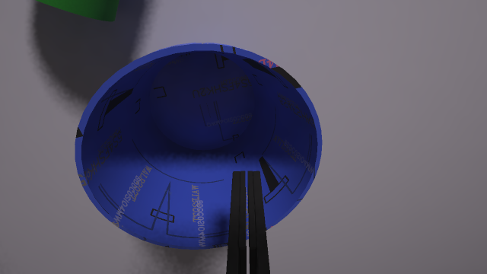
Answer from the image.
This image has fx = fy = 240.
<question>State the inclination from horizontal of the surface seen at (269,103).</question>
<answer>79 deg</answer>
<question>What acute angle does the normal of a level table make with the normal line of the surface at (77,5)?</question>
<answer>43 deg</answer>
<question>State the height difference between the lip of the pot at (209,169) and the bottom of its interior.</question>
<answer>10 centimeters</answer>
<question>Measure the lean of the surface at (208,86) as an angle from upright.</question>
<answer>90 deg</answer>
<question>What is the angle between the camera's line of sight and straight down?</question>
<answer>30 deg</answer>
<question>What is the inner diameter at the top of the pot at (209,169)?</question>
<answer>12 centimeters</answer>
